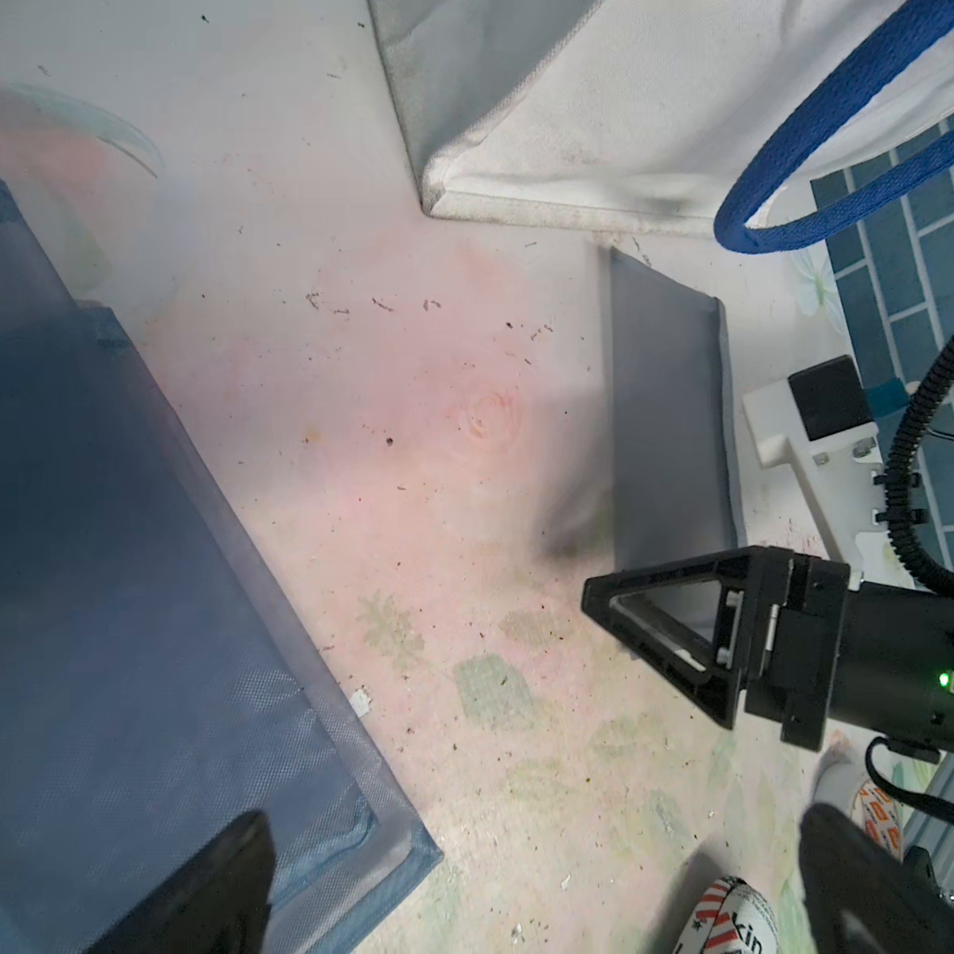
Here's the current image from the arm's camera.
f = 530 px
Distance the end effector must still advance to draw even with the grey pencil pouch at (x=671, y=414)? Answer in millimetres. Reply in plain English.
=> Only counting the approach direction, the grey pencil pouch at (x=671, y=414) is forward of the fingertip plane by 279mm.
